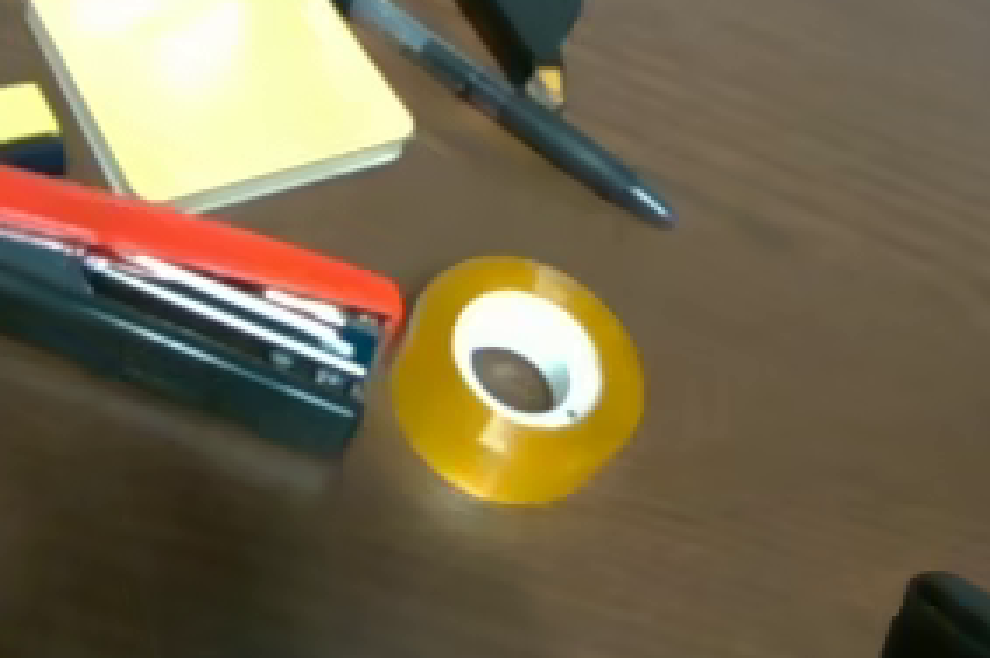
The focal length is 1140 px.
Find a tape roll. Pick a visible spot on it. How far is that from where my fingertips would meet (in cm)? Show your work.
Where the fingertips would meet: pixel (340, 630), depth ≈ 9.5 cm
Tape roll: pixel (519, 442), depth ≈ 24.3 cm
Ahead = object depth - fingertip depth = 24.3 - 9.5 = 14.8 cm
Right of the fingertips ≈ 3.7 cm
Down from the fingertips ≈ 1.2 cm
Distance = sqrt(ahead^2 + right^2 + down^2) = sqrt(14.8^2 + 3.7^2 + 1.2^2) = 15.3 cm
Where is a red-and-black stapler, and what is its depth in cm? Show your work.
Location: (197, 309)
Edge pixels: (119, 375), (182, 215)
Size in the image = sqrt((182 - 119)^2 + (375 - 215)^2) = 172 px
Real size ≈ 3.7 cm
Depth = focal length * real size / size in the image = 1140 * 3.7 / 172 = 24.5 cm
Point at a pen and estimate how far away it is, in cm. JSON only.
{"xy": [540, 127], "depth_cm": 32.4}
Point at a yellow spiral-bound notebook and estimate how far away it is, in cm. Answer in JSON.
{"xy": [229, 99], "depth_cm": 29.2}
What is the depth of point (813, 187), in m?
0.35
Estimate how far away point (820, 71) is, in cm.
39.5
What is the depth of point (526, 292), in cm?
26.8
